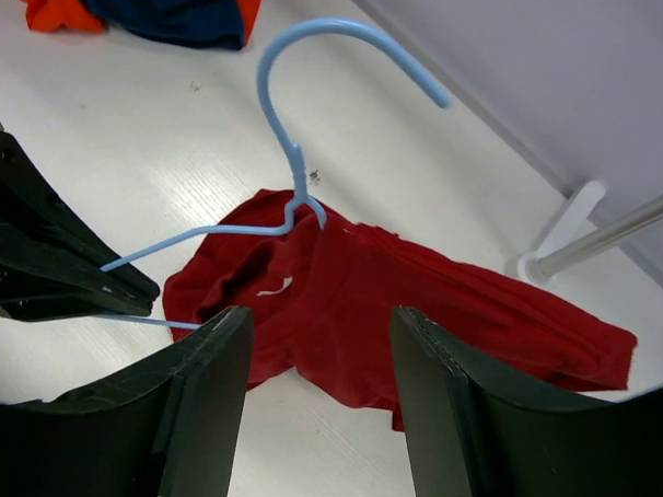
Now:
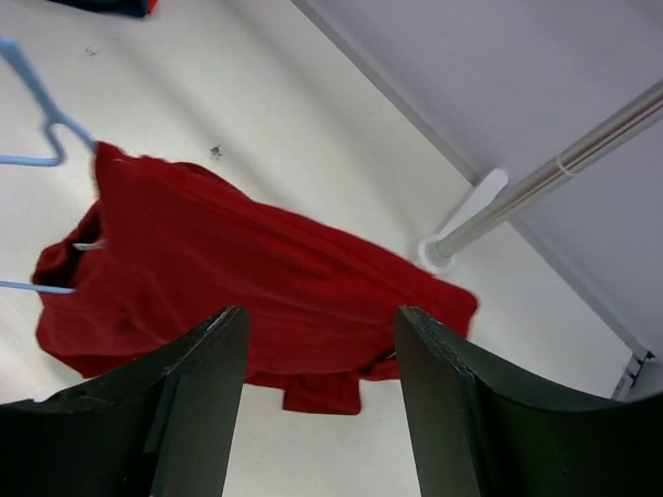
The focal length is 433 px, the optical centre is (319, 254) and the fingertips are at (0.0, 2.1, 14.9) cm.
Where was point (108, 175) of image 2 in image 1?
[332, 242]
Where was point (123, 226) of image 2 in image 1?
[328, 283]
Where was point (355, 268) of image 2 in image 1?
[533, 318]
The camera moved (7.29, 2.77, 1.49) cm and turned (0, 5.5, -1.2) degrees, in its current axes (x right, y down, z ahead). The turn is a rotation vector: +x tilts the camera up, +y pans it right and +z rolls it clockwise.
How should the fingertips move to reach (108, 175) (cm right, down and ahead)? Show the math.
Match in image 1: (332, 242)
Lens distortion: small
With the camera's turn undone = (332, 242) rotated by (0, -5.5, 1.2) degrees = (291, 242)
Shift in x = 291 − 108 = 183 px
Pixels from centre = 291 − 319 = -28 px
Depth = (focal length × move right − pixels from centre × move ahead) / shift = (433 × 7.29 − (-28) × 1.49) / 183 = (3156.57 − (-41.72)) / 183 = 3198.29 / 183 = 17.5 cm
Right of the camera = (x − centre x) × depth / focal length = (108 − 319) × 17.5 / 433 = -8.5 cm
Down from the camera = (y − centre y) × depth / focal length = (175 − 254) × 17.5 / 433 = -3.2 cm
Offset = (right, down, depth) − fingertips = (-8.5, -3.2, 17.5) − (0.0, 2.1, 14.9) = (-8.5, -5.3, 2.6) cm
Between the fingers? no
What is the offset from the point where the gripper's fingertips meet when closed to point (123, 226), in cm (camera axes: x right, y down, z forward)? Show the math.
Match in image 1: (328, 283)
Lens distortion: small
With the camera's turn undone = (328, 283) rotated by (0, -5.5, 1.2) degrees = (286, 283)
Shift in x = 286 − 123 = 163 px
Pixels from centre = 286 − 319 = -33 px
Depth = (focal length × move right − pixels from centre × move ahead) / shift = (433 × 7.29 − (-33) × 1.49) / 163 = (3156.57 − (-49.17)) / 163 = 3205.74 / 163 = 19.7 cm
Right of the camera = (x − centre x) × depth / focal length = (123 − 319) × 19.7 / 433 = -8.9 cm
Down from the camera = (y − centre y) × depth / focal length = (226 − 254) × 19.7 / 433 = -1.3 cm
Offset = (right, down, depth) − fingertips = (-8.9, -1.3, 19.7) − (0.0, 2.1, 14.9) = (-8.9, -3.4, 4.8) cm
Between the fingers? no
